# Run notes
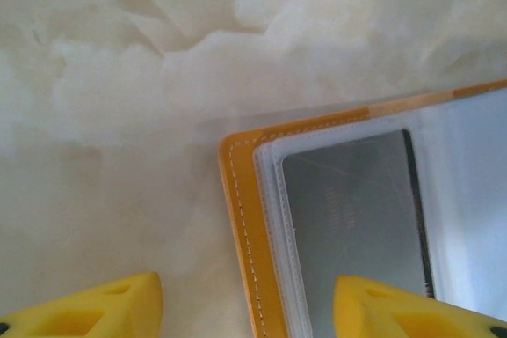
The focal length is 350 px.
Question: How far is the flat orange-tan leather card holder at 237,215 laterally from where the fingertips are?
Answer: Left 3 mm.

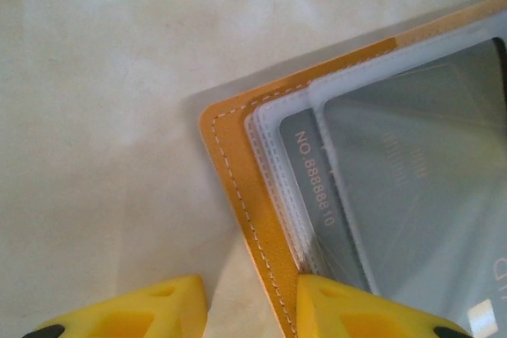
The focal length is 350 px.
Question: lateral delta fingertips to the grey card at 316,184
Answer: Right 18 mm.

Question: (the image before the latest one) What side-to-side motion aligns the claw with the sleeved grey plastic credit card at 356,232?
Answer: Right 36 mm.

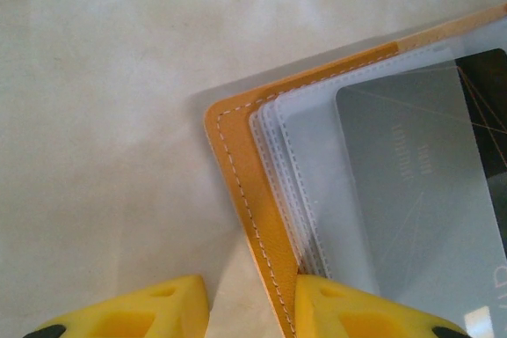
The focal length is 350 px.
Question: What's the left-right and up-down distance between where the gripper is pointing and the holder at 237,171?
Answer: Left 3 mm and up 31 mm.

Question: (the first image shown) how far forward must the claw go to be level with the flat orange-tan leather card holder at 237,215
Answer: 20 mm.

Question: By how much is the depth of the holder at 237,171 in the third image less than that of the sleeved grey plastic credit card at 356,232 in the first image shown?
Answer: 25 mm.

